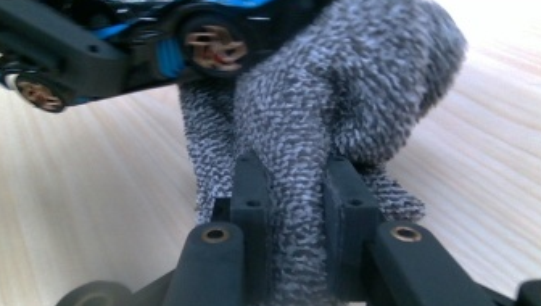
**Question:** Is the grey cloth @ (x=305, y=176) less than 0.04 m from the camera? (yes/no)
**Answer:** No

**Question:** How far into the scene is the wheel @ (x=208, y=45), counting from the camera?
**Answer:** 0.105 m.

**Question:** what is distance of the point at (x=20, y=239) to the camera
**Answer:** The depth is 0.229 m.

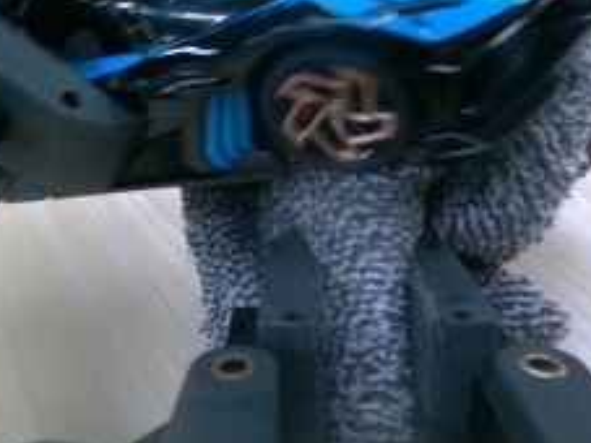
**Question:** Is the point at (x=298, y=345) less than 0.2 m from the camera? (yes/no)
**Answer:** Yes

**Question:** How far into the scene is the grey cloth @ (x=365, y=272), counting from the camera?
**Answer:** 0.087 m.

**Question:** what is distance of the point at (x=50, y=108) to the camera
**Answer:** The depth is 0.081 m.

